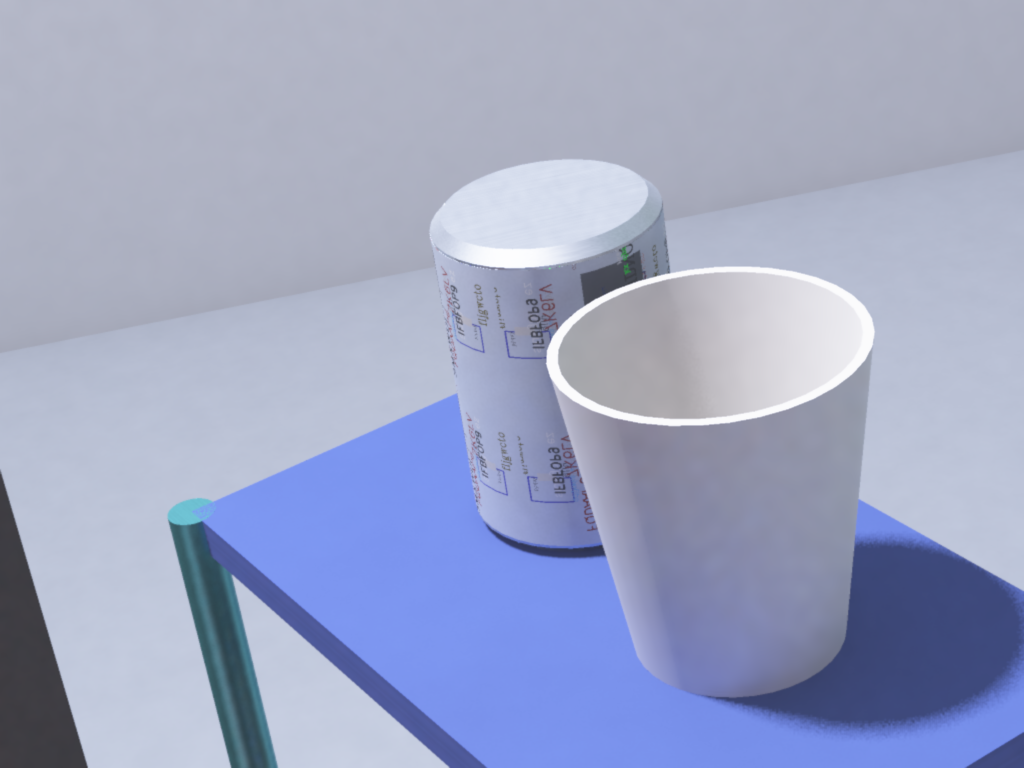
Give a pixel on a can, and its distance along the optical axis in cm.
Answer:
[510, 314], 66.4 cm

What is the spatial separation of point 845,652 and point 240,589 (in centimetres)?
291.8

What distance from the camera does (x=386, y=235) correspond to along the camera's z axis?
439.8 centimetres

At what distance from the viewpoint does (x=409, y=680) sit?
2.162ft

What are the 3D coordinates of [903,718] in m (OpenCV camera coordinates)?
(0.110, 0.094, 0.611)

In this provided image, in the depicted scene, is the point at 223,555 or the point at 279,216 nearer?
the point at 223,555

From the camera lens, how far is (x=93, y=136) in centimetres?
419.9

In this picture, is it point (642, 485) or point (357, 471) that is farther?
point (357, 471)

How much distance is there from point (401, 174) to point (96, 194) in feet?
1.974

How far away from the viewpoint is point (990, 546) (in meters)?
3.318

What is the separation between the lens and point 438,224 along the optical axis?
682 millimetres

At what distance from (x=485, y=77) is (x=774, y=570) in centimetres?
373.5

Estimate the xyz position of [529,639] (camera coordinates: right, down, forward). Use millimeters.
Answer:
(5, 79, 669)

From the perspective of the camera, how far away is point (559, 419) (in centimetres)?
67.9

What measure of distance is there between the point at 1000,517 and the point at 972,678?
2.833 meters

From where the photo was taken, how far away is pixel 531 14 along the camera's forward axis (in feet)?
13.890

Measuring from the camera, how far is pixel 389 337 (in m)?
4.201
